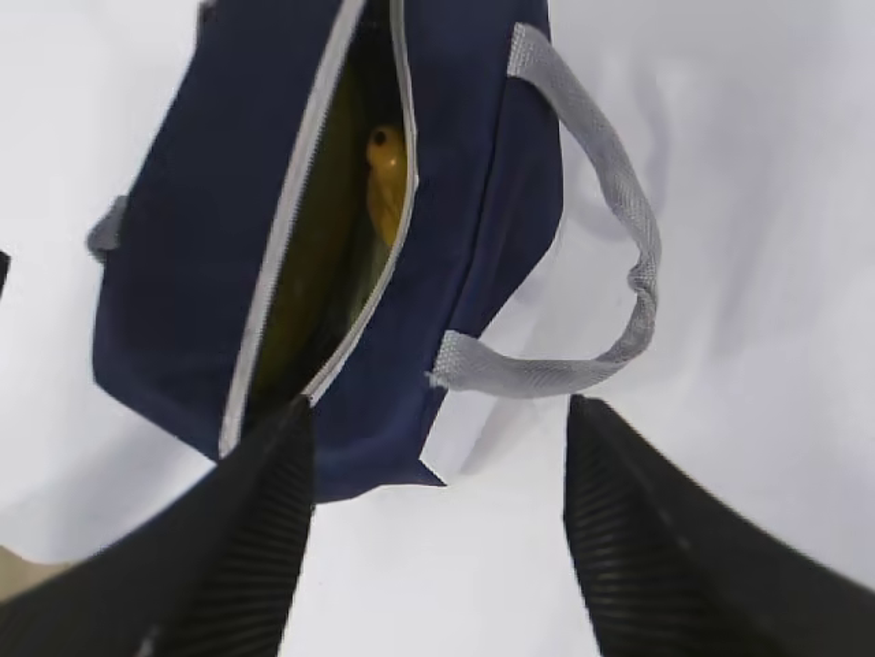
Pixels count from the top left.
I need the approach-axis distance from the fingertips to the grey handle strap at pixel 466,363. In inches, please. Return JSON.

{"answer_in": 3.7}

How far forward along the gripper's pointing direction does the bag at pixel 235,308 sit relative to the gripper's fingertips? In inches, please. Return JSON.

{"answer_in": 4.4}

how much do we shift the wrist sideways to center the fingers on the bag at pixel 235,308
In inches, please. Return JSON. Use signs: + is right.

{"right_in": -2.6}

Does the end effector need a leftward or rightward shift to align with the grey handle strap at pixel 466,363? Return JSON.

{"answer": "right"}

